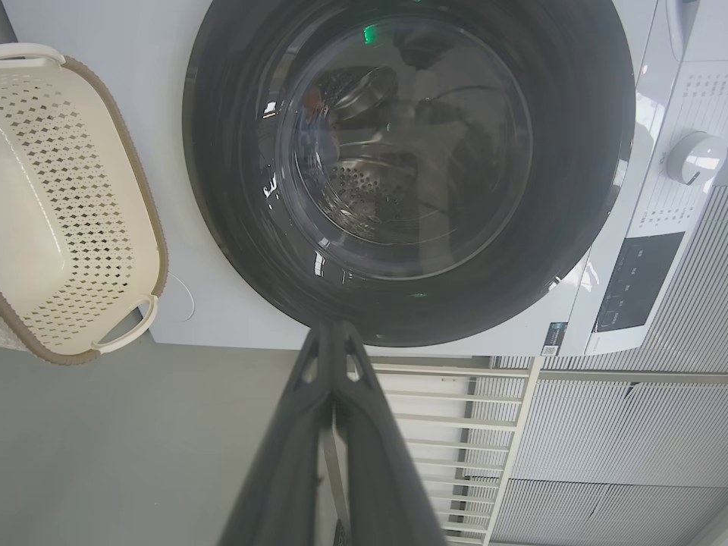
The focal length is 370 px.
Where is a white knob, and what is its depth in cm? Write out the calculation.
Position in the image: (695, 161)
Endpoints: (685, 183), (707, 133)
Apparent size = √((707 − 685)² + (183 − 133)²) = 55 px
True size ≈ 4.9 cm
Depth = focal length × true size / apparent size = 370 × 4.9 / 55 = 33.0 cm
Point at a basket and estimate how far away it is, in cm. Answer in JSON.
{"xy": [7, 203], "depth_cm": 42.0}
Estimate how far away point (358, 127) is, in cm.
43.7
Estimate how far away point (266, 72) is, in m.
0.374
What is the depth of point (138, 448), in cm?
62.7
